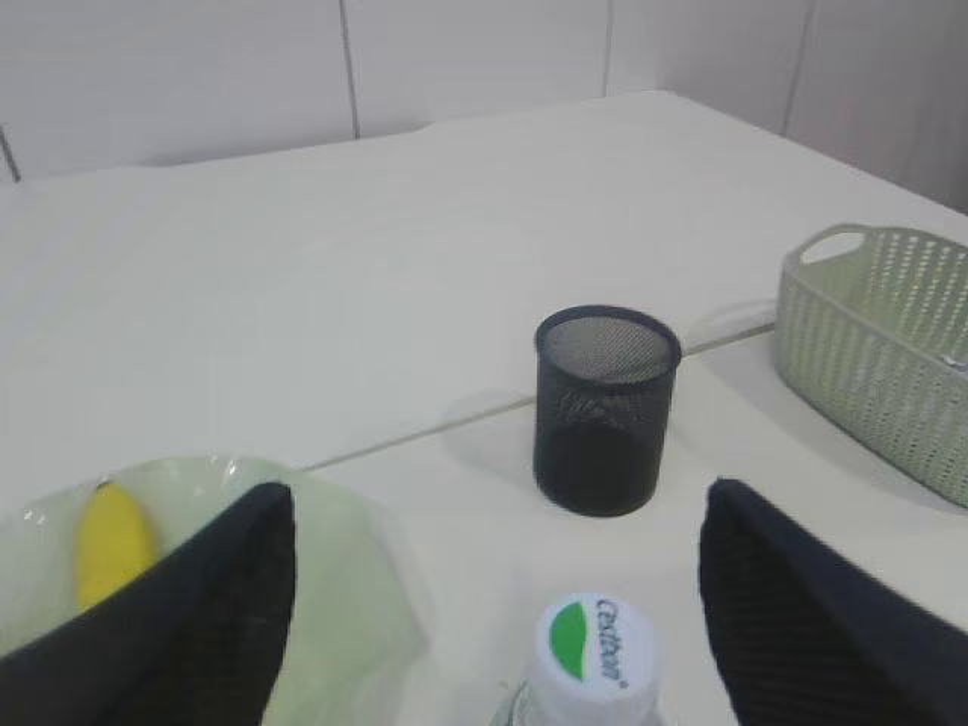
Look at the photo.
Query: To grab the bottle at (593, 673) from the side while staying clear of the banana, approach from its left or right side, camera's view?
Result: right
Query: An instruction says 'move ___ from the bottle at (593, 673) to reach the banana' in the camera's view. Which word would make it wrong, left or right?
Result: right
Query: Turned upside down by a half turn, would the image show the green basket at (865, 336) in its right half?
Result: no
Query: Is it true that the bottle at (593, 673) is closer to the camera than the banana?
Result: yes
